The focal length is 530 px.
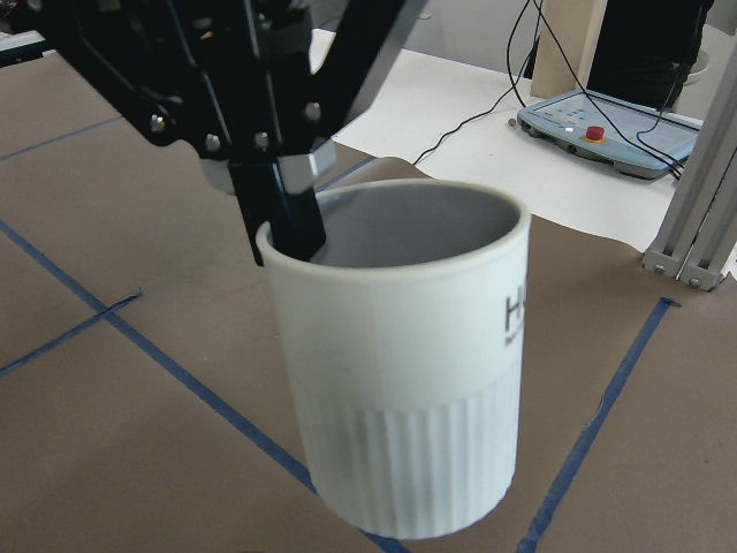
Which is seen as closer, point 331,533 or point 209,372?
point 331,533

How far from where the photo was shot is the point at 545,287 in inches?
20.58

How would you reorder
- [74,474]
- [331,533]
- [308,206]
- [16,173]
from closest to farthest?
1. [308,206]
2. [331,533]
3. [74,474]
4. [16,173]

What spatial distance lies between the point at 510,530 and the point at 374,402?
21.8 cm

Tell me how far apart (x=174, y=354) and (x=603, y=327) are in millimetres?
380

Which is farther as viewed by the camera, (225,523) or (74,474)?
(74,474)

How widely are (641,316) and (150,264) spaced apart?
0.487 meters

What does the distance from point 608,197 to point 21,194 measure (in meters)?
0.833

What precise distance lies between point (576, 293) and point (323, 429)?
38.3cm

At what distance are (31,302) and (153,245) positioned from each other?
128mm

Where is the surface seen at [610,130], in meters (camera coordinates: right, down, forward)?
(0.430, -0.257, 0.950)

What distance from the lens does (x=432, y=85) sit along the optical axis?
123.9cm

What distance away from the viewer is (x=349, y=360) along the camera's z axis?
17.3cm

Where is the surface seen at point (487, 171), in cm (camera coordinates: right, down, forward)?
(20.2, -17.8, 91.3)

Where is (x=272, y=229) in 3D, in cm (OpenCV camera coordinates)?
(-3.7, -1.7, 20.2)

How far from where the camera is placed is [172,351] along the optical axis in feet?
1.512

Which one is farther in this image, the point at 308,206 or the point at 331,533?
the point at 331,533

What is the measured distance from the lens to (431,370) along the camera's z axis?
0.566 ft

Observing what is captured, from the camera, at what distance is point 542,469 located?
371 mm

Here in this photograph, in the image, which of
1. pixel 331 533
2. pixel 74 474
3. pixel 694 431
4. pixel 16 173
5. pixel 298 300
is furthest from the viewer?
pixel 16 173

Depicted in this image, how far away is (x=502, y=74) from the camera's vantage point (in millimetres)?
1292

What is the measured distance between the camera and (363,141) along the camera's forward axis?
101.9 centimetres

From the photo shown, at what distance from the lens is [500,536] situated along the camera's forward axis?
33.6 cm
